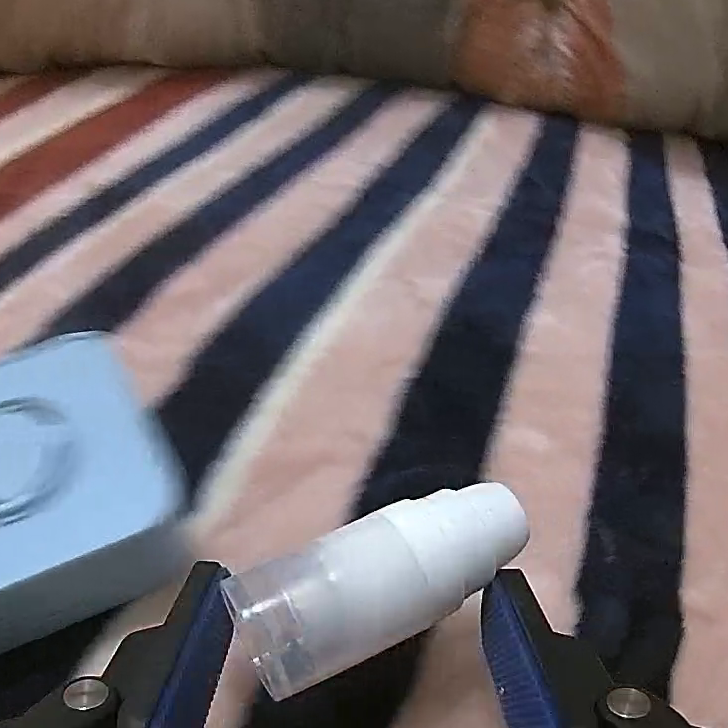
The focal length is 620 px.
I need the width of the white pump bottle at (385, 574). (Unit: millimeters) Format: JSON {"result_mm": 24}
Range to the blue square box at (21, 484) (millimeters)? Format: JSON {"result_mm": 139}
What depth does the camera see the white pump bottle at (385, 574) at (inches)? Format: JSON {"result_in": 4.1}
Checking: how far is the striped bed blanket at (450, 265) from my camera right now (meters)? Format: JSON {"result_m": 0.257}
